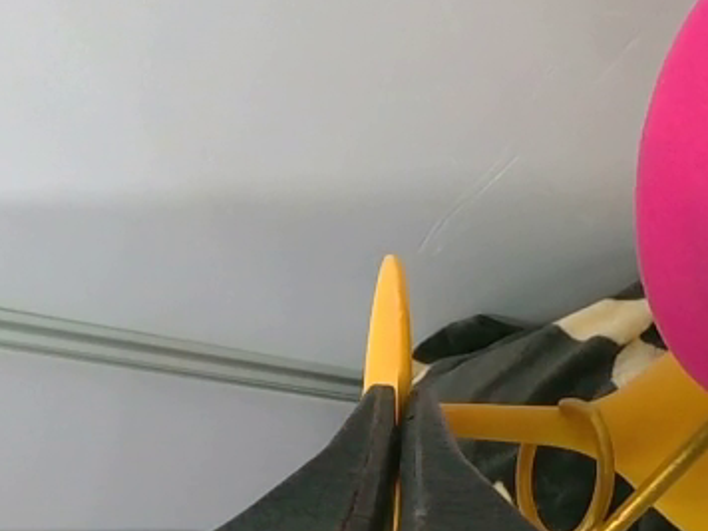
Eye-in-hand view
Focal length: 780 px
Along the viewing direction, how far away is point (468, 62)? 37.8 centimetres
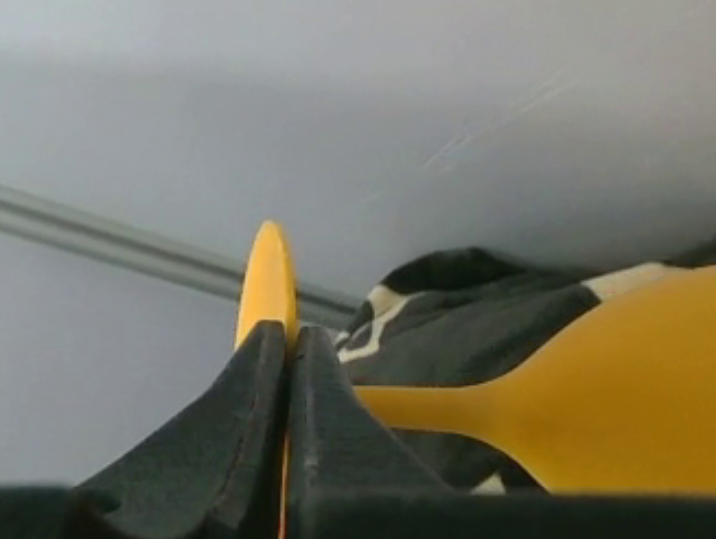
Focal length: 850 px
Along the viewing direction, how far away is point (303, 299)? 80.1 centimetres
